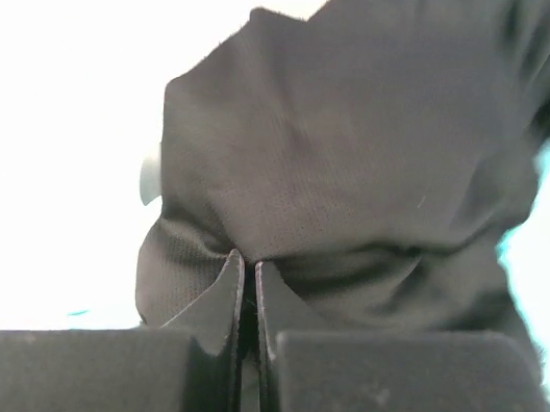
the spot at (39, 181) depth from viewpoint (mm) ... 339
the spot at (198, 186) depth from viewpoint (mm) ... 165
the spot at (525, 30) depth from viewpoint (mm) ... 251
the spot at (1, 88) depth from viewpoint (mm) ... 346
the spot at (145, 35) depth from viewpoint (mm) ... 332
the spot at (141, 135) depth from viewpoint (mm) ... 330
